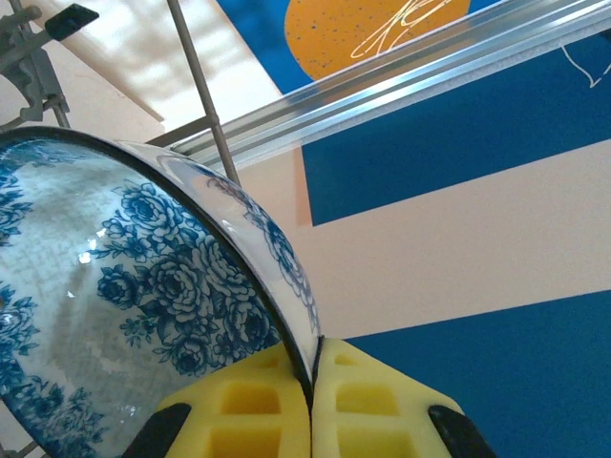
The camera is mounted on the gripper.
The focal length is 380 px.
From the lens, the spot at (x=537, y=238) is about 28.4 cm away.
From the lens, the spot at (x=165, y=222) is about 12.4 cm away.
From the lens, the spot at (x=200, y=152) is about 42.5 cm away.
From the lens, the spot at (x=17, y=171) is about 9.5 cm away.
